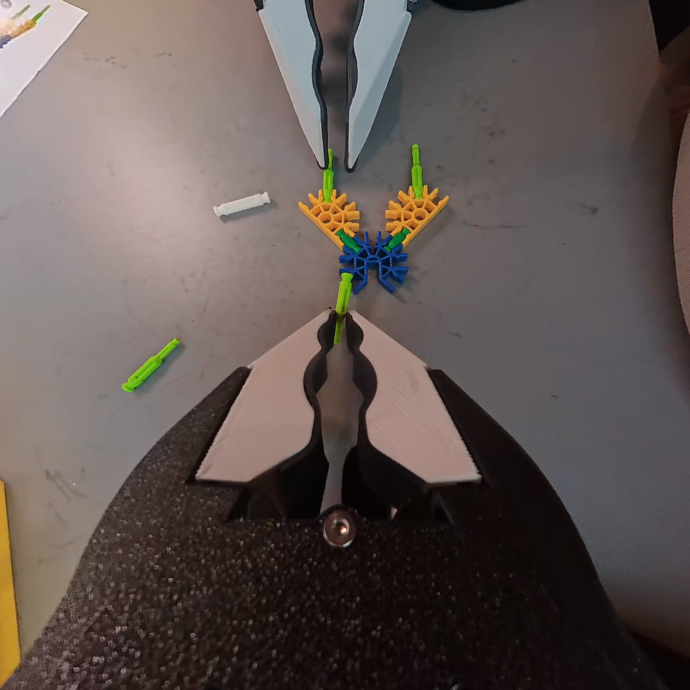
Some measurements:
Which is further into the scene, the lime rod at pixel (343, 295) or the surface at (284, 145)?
The surface at (284, 145)
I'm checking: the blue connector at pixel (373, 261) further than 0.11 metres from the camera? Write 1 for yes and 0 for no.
1
